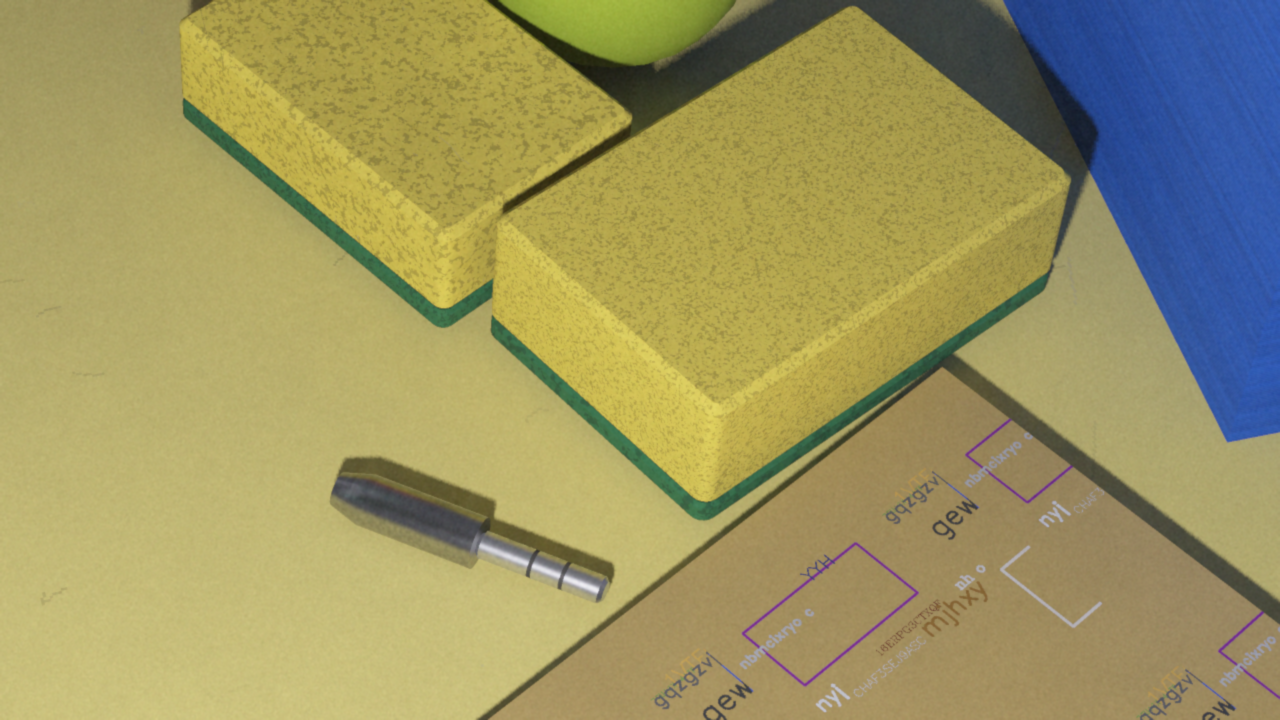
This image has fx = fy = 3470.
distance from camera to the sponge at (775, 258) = 30.4 in.
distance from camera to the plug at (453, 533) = 29.6 in.
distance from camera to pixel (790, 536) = 29.9 in.
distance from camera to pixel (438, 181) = 31.1 in.
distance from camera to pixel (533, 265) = 30.3 in.
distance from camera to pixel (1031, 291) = 32.2 in.
